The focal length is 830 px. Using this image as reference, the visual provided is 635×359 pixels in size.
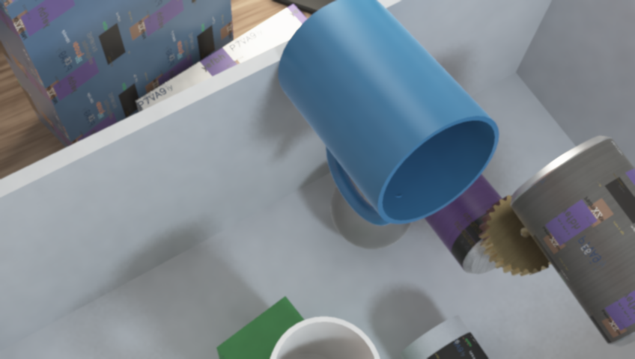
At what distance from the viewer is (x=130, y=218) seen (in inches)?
22.23

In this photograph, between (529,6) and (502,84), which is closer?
(529,6)

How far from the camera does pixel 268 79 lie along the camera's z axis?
1.673 feet

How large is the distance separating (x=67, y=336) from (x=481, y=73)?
0.401 metres

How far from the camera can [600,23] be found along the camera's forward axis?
0.623 meters

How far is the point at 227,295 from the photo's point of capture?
2.163 feet

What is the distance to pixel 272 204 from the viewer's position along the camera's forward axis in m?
0.693

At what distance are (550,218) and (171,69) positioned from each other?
0.355 m

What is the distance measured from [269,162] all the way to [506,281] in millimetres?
220

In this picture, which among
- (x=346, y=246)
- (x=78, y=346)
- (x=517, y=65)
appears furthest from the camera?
(x=517, y=65)

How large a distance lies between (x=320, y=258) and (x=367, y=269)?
0.127ft

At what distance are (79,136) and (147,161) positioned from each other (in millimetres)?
180

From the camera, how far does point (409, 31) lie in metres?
0.564

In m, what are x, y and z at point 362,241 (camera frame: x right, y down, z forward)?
(0.034, 0.048, 0.641)

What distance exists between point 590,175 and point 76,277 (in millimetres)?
358

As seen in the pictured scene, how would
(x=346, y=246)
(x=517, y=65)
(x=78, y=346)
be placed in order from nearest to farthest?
(x=78, y=346) → (x=346, y=246) → (x=517, y=65)

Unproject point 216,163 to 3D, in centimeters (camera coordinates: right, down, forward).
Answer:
(-6.9, -1.1, 56.8)

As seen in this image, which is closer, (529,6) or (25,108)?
(529,6)

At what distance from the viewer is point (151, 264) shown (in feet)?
2.153

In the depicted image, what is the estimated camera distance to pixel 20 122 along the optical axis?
2.352 feet

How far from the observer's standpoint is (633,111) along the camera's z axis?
637mm

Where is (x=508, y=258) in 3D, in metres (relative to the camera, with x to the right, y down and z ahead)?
(0.124, 0.051, 0.540)

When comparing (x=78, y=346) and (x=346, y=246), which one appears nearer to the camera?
(x=78, y=346)
